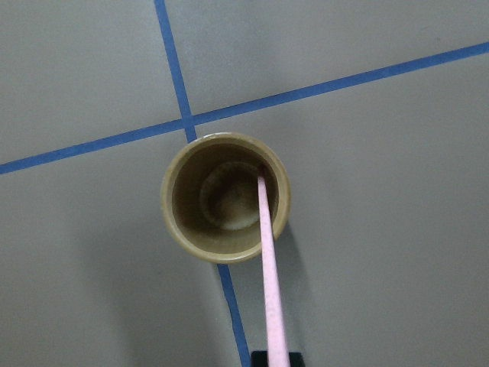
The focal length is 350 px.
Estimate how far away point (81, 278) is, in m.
0.348
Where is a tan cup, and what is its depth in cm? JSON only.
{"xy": [209, 187], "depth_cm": 30.5}
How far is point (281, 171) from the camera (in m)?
0.223
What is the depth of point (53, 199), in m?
0.350
